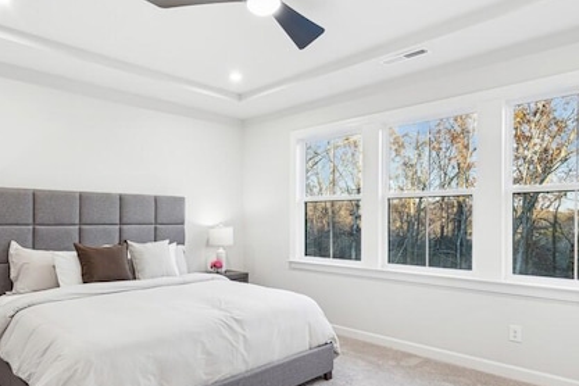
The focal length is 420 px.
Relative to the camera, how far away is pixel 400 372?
11.2ft

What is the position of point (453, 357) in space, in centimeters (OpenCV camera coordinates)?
(137, 141, 368)

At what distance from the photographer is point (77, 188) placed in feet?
12.8

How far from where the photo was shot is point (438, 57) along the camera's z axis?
3758 millimetres

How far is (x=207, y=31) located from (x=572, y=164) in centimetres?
288

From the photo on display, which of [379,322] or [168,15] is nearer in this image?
[168,15]

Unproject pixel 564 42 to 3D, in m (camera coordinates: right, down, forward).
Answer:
(1.93, -1.05, 3.36)

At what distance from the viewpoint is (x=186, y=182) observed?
4919 millimetres

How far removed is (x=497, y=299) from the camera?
139 inches

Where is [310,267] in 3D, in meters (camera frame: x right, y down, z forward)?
(0.22, 0.84, 4.75)

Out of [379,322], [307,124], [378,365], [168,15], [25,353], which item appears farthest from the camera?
[307,124]

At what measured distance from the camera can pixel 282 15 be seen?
8.41 ft

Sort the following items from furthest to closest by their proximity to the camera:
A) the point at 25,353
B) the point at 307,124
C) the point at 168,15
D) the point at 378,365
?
the point at 307,124 > the point at 378,365 > the point at 168,15 > the point at 25,353

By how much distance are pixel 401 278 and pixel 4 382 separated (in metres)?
3.32

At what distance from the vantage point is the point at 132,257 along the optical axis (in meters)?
3.74

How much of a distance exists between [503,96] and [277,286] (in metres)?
3.00

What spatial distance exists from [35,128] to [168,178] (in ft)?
4.87

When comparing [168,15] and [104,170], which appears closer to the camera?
[168,15]

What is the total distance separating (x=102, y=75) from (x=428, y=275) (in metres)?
3.49

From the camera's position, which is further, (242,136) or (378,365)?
(242,136)

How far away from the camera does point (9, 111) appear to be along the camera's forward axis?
3.49 meters

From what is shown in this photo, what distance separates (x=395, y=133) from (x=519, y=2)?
1568 millimetres

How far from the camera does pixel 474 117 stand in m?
3.89
